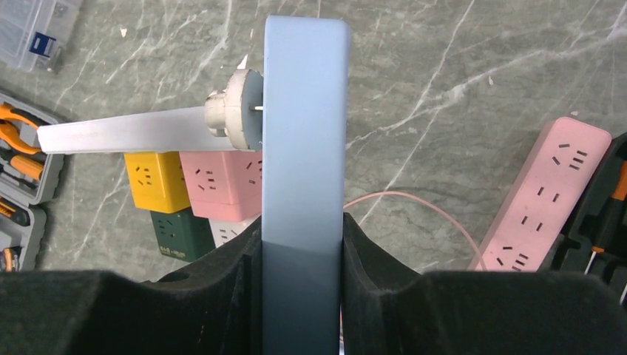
Input: Stitching this image onto the right end of a panorama, would the yellow plug sit nearer the stitch line than the far edge?
Output: Yes
Input: If you rotated the image a half turn, which side of the yellow plug would the long white socket strip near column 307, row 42 be on, right or left?
Output: Left
Input: To make the yellow plug as far from the camera as the long white socket strip, which way would the yellow plug need to move, toward the camera or away from the camera?
Output: Toward the camera
Input: When rendering a z-buffer whose values increase with distance from the camera, which has the smaller value, the yellow plug or the long white socket strip?
Output: The long white socket strip
